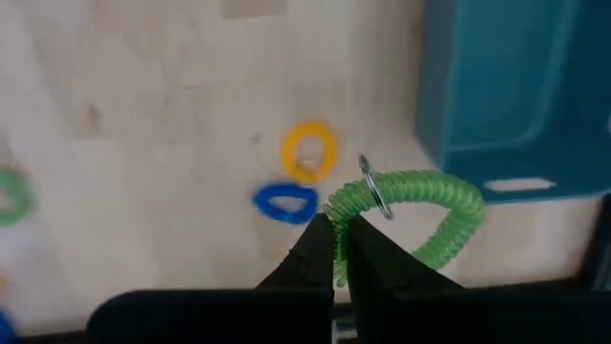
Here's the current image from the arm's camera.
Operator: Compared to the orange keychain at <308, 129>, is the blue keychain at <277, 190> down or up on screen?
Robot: Down.
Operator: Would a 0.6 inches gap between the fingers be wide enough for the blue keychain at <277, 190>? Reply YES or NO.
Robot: NO.
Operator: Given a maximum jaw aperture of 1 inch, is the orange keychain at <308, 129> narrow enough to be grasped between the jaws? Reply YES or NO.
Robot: NO.
